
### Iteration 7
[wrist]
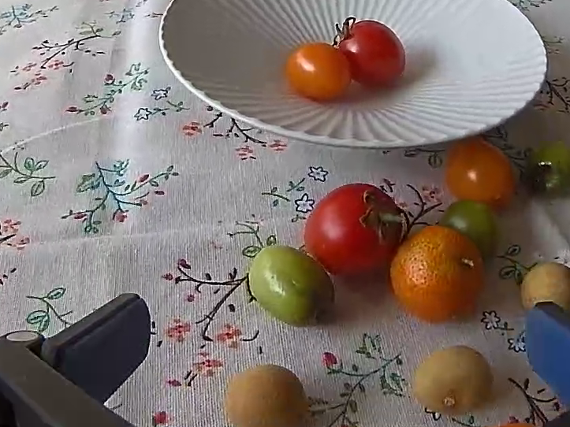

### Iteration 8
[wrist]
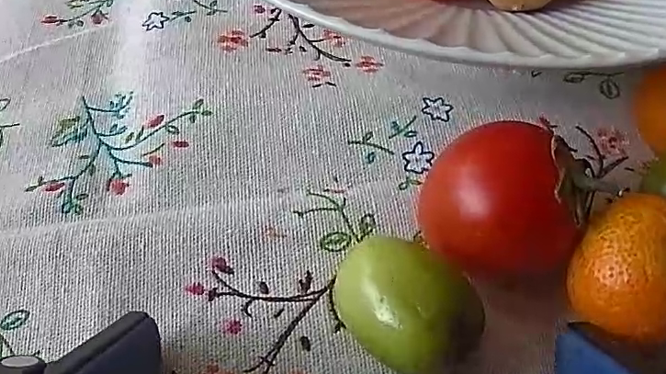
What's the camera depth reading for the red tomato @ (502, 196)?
Roughly 0.122m.
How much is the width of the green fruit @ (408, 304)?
Roughly 0.029m.
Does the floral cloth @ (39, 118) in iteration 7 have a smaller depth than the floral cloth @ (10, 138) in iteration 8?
No.
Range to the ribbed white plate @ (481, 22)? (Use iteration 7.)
Roughly 0.293m.
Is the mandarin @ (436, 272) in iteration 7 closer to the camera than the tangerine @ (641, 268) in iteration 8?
No.
